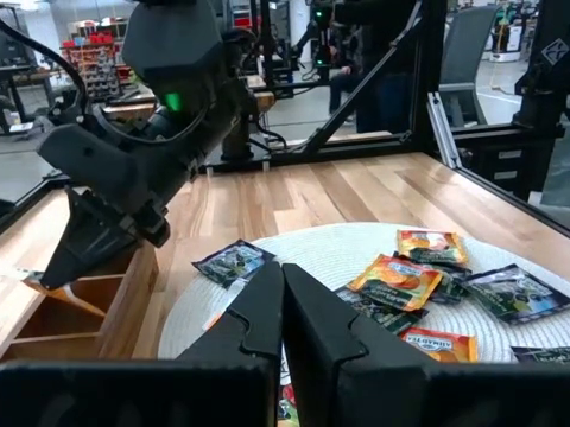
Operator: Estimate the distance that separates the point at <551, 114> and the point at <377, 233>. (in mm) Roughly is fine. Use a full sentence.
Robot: Taking depth into account, the point at <551, 114> and the point at <377, 233> are 502 millimetres apart.
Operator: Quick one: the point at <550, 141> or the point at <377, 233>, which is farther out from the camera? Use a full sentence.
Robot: As for the point at <377, 233> and the point at <550, 141>, the farther away is the point at <550, 141>.
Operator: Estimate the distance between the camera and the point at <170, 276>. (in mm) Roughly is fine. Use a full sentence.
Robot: The photo places the point at <170, 276> at a depth of 414 millimetres.
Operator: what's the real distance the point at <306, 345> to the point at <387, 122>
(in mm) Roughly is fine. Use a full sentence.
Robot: As the crow flies, the point at <306, 345> to the point at <387, 122> is 860 millimetres.
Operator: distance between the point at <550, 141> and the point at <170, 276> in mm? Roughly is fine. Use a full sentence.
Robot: Going straight from the point at <550, 141> to the point at <170, 276> covers 746 millimetres.
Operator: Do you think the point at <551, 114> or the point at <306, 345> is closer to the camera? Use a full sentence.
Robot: Of the point at <551, 114> and the point at <306, 345>, nearest the camera position is the point at <306, 345>.
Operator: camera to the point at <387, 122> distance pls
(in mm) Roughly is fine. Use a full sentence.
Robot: The photo places the point at <387, 122> at a depth of 874 millimetres.
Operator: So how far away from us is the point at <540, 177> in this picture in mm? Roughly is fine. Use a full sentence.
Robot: The range from the camera to the point at <540, 177> is 794 millimetres.
